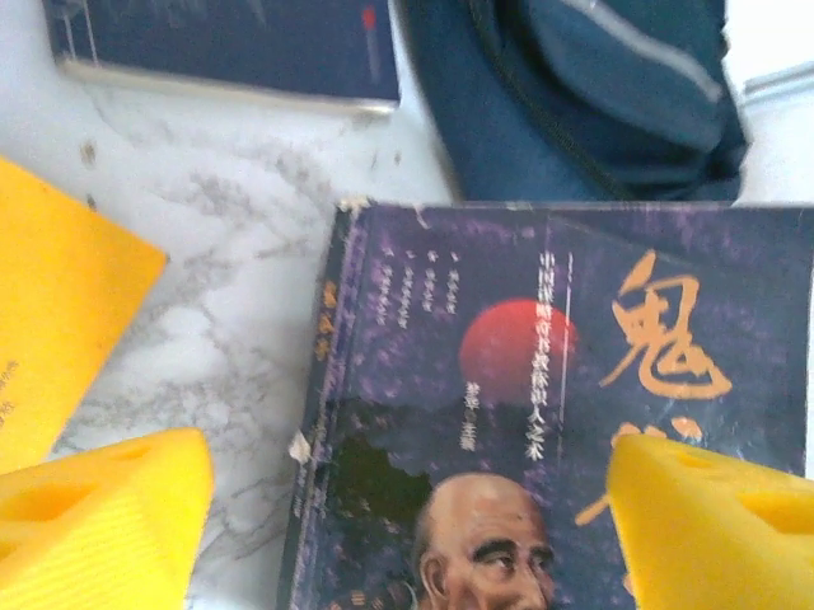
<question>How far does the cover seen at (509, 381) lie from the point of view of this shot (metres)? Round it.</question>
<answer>0.16</answer>
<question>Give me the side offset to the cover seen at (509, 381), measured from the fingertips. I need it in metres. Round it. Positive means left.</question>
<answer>-0.03</answer>
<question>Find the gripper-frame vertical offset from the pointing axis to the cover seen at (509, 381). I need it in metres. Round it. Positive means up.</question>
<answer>-0.03</answer>
